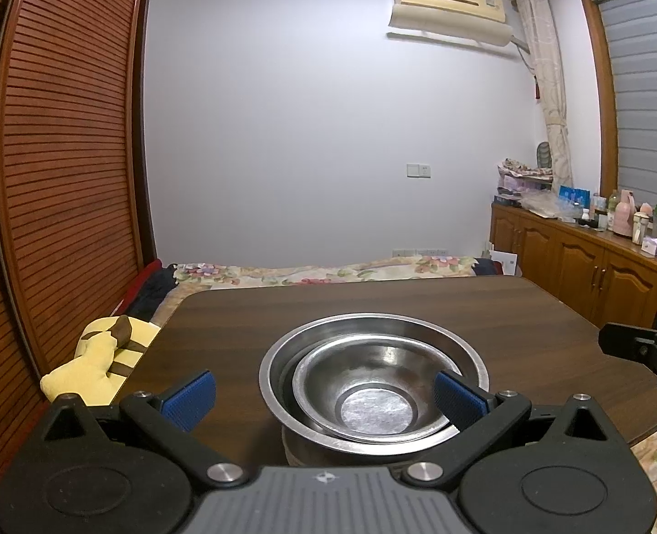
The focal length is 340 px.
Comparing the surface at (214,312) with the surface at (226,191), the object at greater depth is the surface at (226,191).
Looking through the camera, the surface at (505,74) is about 6.5 feet away.
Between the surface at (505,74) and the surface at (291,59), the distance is 5.1 feet.
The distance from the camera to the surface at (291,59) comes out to 6.4 feet.
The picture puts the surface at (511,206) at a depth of 6.8 feet.
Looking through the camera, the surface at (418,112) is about 6.8 feet away.
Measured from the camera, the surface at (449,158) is 7.2 feet away.
